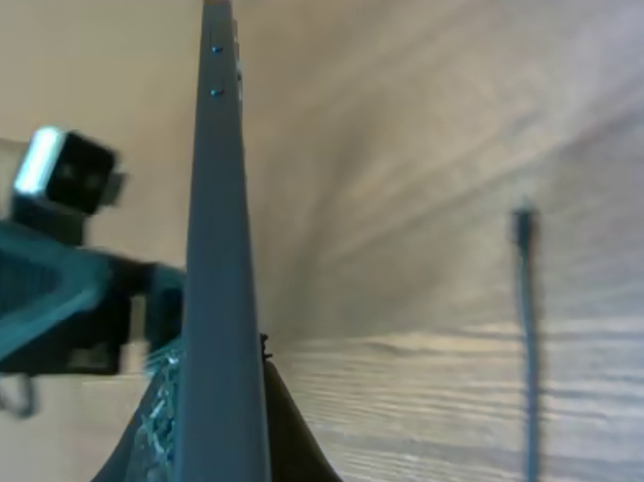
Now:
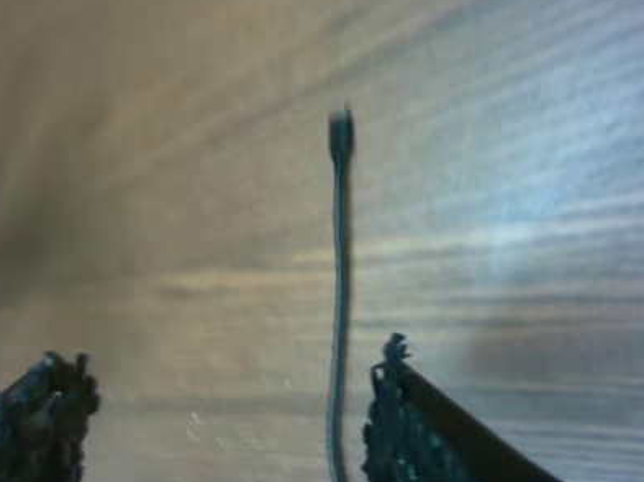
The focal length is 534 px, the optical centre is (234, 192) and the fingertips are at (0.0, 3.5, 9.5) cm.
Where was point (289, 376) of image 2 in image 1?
[489, 431]
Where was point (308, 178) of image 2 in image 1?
[497, 260]
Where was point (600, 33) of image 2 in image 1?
out of view
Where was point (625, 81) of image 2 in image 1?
out of view
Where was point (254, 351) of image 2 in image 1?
[458, 406]
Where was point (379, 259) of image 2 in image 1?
[563, 335]
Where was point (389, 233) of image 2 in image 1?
[572, 313]
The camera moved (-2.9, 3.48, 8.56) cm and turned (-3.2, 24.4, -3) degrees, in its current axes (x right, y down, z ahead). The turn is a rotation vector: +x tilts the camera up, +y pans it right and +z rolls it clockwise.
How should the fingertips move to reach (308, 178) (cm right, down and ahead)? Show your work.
Same point in image 1: (497, 260)
Lens distortion: small
With the camera's turn undone = (497, 260) rotated by (3.2, -24.4, 3) degrees = (248, 231)
Disparity in x = 248 - 308 = -60 px
Pixels from centre = 248 - 234 = 14 px
Depth = (focal length × move right - pixels from centre × move ahead) / disparity = (534 × (-2.9) - 14 × 8.56) / (-60) = (-1548.6 - 119.84) / (-60) = -1668.44 / (-60) = 27.8 cm
Right of the camera = (x - centre x) × depth / focal length = (308 - 234) × 27.8 / 534 = 3.9 cm
Down from the camera = (y - centre y) × depth / focal length = (178 - 192) × 27.8 / 534 = -0.7 cm
From the fingertips = (right, down, depth) - fingertips = (3.9, -0.7, 27.8) - (0.0, 3.5, 9.5) = (3.9, -4.2, 18.3) cm
Between the fingers? no
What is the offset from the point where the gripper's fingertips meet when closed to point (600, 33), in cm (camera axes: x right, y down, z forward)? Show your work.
Same point in image 1: out of view, so can't triangulate
Depth by eye ≈ 22.2 cm
Right of the camera ≈ 15.4 cm
Down from the camera ≈ -6.7 cm
From the fingertips = (right, down, depth) - fingertips = (15.4, -6.7, 22.2) - (0.0, 3.5, 9.5) = (15.4, -10.2, 12.7) cm
Between the fingers? no
